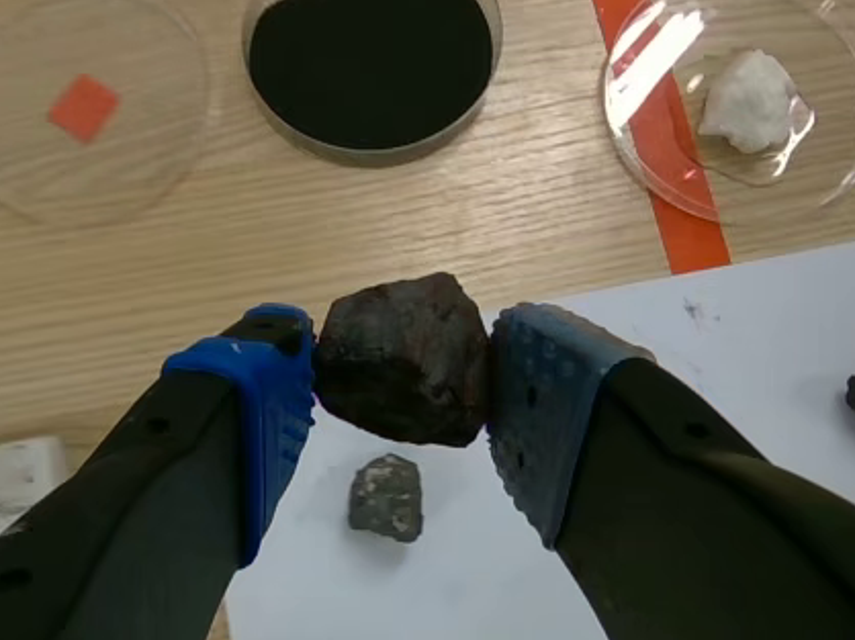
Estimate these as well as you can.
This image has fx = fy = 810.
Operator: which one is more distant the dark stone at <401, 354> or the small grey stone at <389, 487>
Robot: As for the dark stone at <401, 354> and the small grey stone at <389, 487>, the farther away is the small grey stone.
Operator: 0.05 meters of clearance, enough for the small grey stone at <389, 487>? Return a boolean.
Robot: true
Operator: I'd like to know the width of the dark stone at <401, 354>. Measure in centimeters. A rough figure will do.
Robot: The real width of the dark stone at <401, 354> is roughly 3 centimeters.
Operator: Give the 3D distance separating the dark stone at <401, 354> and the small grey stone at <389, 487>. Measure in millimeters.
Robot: The distance separating the dark stone at <401, 354> and the small grey stone at <389, 487> is roughly 101 millimeters.
